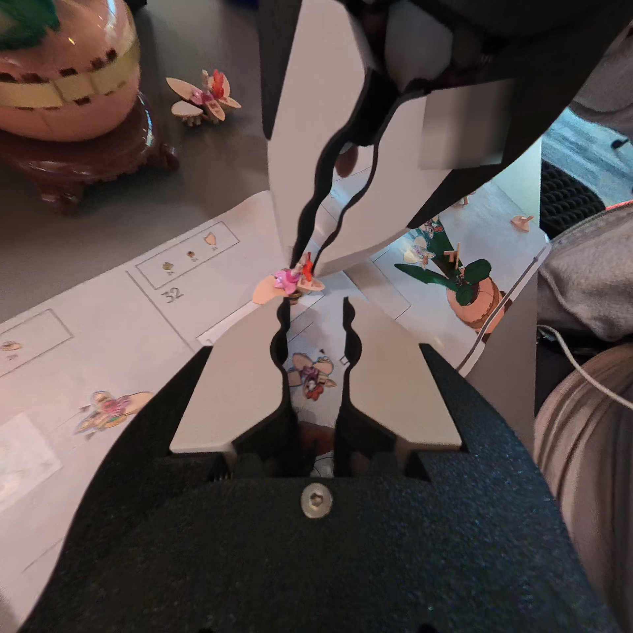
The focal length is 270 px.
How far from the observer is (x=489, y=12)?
2.54 inches

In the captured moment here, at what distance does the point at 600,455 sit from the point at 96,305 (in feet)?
1.040

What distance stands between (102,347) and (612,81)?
31.1cm

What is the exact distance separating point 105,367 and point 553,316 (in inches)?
13.87

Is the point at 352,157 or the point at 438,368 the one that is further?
the point at 352,157

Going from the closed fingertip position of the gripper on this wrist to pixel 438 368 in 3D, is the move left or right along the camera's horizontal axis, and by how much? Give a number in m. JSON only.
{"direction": "right", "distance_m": 0.038}

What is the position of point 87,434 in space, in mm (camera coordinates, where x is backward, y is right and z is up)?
(-116, -100, -51)

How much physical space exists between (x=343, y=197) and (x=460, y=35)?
127 mm

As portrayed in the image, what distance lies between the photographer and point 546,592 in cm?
3.9

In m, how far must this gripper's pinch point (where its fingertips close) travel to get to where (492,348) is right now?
0.137

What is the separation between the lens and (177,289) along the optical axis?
145 mm

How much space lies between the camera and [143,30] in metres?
0.196

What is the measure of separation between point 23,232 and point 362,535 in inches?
7.71

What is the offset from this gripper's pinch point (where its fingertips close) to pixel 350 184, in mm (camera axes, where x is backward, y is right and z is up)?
(-57, 26, 91)

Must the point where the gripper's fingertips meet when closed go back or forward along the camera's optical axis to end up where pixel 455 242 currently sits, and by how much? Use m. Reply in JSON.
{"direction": "forward", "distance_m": 0.069}

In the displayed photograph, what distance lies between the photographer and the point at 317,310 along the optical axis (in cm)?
16.3

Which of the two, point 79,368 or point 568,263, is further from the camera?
point 568,263

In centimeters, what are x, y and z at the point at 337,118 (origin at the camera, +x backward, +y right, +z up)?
(-9.0, 0.7, 6.7)

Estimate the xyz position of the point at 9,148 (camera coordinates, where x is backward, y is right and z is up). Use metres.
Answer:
(-0.120, -0.139, 0.076)

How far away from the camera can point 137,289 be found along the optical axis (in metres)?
0.140

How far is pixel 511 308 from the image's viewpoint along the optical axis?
0.677 feet

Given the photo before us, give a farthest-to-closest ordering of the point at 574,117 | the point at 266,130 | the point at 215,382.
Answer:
the point at 574,117
the point at 266,130
the point at 215,382

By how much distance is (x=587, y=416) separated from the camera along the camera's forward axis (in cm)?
19.8

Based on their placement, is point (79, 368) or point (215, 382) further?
point (79, 368)

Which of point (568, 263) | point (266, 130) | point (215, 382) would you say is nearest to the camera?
point (215, 382)

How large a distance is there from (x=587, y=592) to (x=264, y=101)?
0.474 ft

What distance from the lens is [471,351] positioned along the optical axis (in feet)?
0.598
